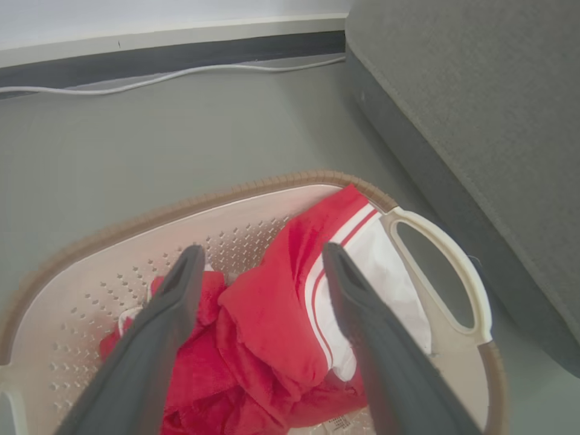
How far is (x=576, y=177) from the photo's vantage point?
0.792ft

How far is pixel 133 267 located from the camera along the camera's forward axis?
21.6 centimetres

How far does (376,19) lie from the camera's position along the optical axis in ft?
1.209

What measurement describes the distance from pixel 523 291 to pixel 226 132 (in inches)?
16.36

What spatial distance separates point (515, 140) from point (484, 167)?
0.036m

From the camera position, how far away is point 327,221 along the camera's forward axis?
0.815 ft

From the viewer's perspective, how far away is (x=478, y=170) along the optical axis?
309mm

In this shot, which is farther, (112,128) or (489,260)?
(112,128)

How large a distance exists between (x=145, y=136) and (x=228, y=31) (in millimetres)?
229

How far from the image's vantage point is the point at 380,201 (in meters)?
0.248

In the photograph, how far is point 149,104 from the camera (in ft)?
1.408

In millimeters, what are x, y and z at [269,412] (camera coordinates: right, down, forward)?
(-16, 156, 225)

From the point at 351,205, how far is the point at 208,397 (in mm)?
208

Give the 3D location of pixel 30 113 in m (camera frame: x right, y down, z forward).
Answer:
(-0.352, -0.142, 0.371)

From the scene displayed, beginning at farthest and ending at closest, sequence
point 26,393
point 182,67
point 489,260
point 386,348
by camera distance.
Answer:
point 182,67
point 489,260
point 26,393
point 386,348

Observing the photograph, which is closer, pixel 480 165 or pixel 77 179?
pixel 480 165

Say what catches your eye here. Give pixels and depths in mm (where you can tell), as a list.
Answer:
- white cable (94, 92)
- clothing (270, 320): 212 mm
- basket (137, 220): 189 mm

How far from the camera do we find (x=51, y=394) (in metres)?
0.170
